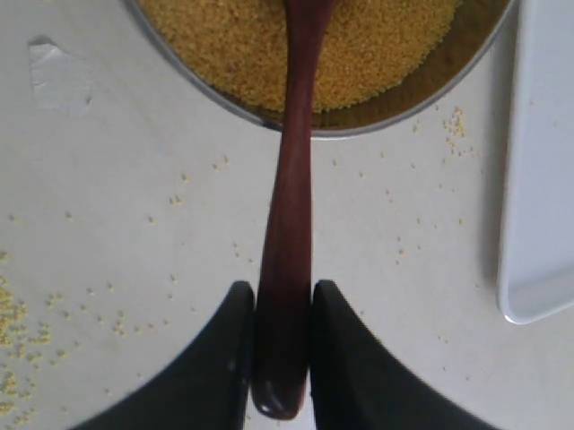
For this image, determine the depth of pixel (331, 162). It's about 218 mm away.
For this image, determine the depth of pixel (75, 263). It's about 186 mm away.
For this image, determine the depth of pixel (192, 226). It's about 200 mm away.
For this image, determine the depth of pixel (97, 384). It's about 206 mm away.
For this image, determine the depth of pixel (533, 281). It's about 302 mm away.
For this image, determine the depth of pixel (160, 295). It's about 205 mm away.
